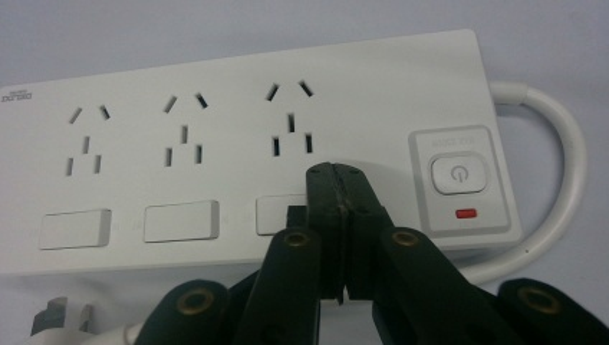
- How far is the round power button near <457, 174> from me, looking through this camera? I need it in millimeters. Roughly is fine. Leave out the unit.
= 108
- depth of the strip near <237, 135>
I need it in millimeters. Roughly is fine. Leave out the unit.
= 124
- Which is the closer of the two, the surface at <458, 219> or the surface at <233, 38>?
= surface at <458, 219>
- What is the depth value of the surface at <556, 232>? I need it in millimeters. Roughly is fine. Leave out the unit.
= 119
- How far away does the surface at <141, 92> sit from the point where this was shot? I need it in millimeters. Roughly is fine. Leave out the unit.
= 134
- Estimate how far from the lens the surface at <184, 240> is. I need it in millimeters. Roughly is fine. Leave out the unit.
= 116
